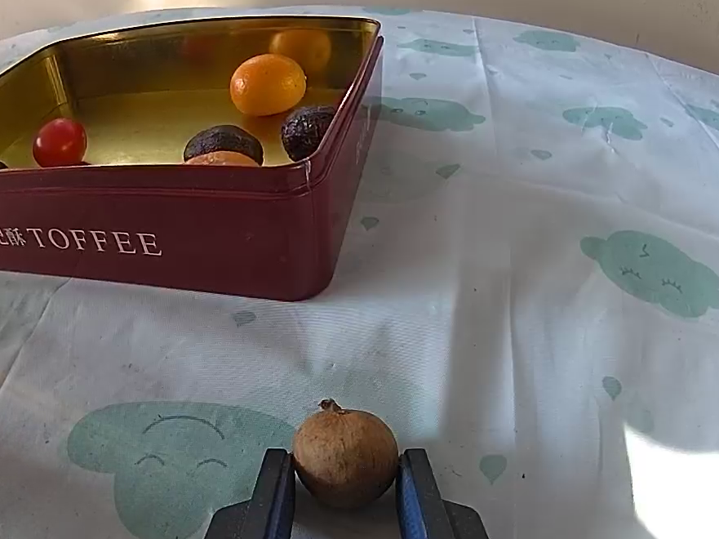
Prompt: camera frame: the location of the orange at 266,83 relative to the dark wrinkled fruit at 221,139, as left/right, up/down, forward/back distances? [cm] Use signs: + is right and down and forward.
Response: [0.8, -5.5, 5.5]

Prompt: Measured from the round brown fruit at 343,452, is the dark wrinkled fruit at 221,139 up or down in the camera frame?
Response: up

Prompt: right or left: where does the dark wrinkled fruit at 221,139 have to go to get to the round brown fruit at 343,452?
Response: right

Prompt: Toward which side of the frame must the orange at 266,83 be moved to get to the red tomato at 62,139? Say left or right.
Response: left

